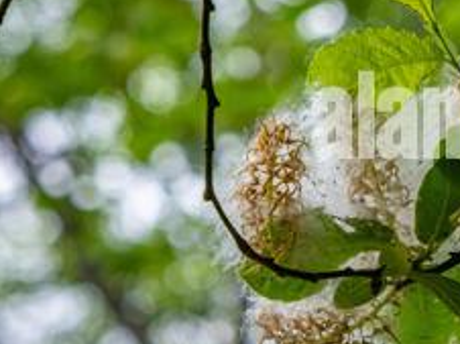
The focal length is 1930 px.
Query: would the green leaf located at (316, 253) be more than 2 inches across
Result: No
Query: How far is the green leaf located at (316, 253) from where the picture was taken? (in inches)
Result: 21.7 inches, roughly.
